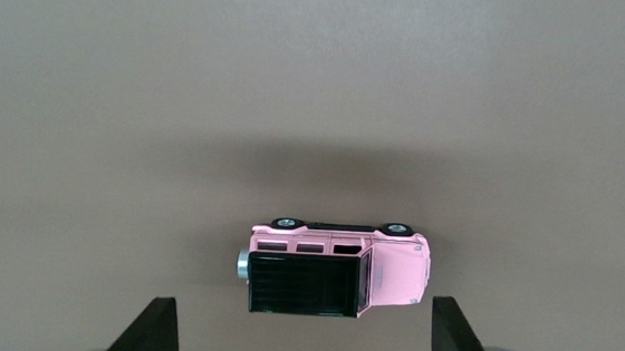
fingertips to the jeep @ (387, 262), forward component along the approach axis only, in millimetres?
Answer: 124mm.
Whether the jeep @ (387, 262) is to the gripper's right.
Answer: Yep.
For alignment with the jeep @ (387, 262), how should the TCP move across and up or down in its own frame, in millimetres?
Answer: 47mm right and 29mm down.
